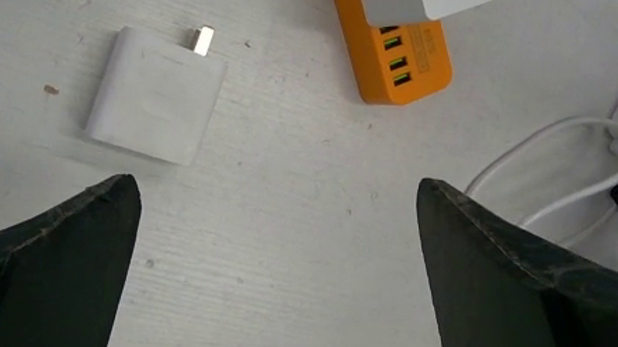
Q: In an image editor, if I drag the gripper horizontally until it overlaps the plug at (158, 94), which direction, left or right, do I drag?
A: left
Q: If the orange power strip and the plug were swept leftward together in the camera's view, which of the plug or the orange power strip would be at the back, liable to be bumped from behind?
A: the orange power strip
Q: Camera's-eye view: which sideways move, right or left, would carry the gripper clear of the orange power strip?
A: left
